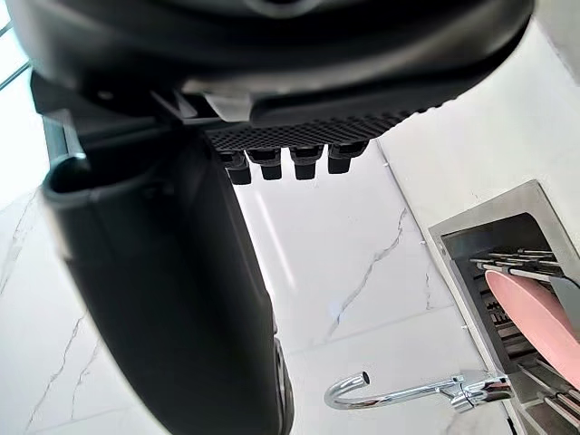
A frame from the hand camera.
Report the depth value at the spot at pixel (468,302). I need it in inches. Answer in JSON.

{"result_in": 19}

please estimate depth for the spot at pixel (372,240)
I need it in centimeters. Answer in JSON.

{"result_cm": 67}

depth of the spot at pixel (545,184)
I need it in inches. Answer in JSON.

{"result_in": 8}

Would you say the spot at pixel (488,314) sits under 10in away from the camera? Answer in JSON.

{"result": false}

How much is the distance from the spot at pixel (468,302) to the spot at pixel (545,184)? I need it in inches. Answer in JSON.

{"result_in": 14}

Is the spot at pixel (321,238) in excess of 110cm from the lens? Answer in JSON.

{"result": false}

